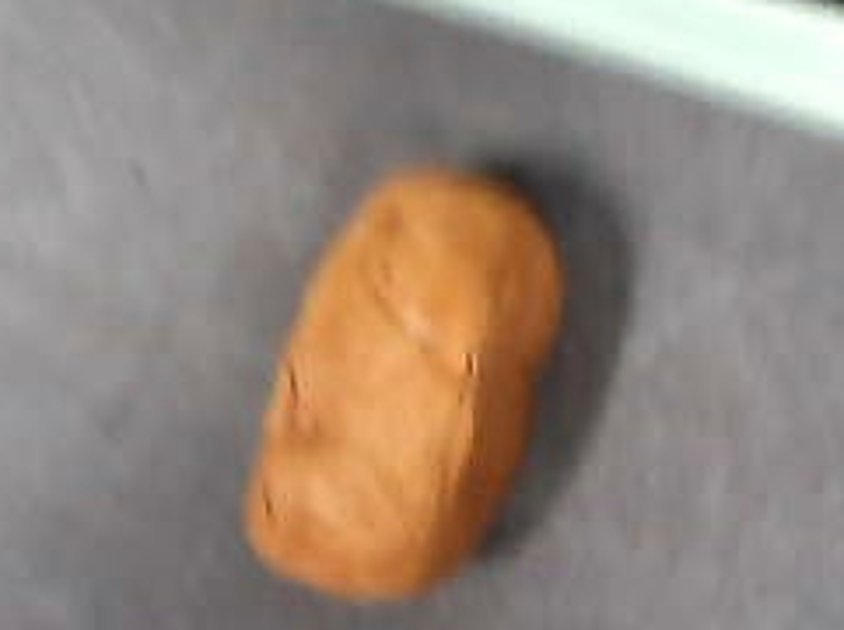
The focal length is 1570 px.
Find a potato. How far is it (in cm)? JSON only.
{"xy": [404, 379], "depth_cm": 31.6}
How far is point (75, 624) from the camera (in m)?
0.39
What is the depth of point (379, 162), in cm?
38.5
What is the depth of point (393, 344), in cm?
31.8
